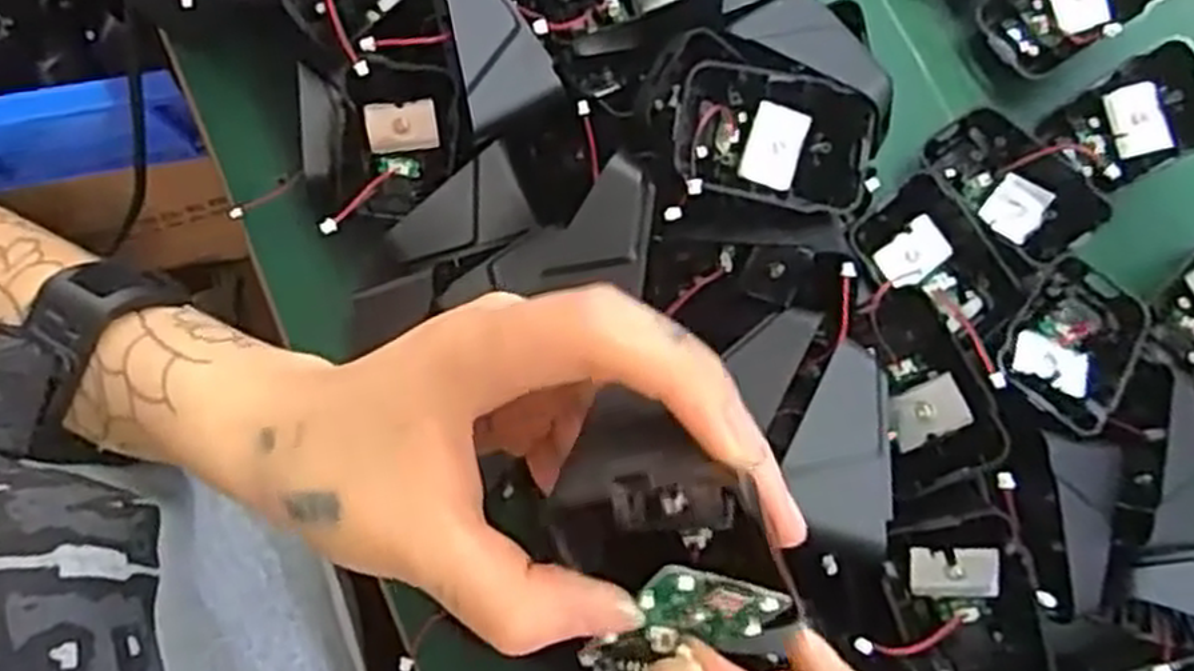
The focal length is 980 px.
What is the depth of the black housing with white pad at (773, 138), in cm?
34.2
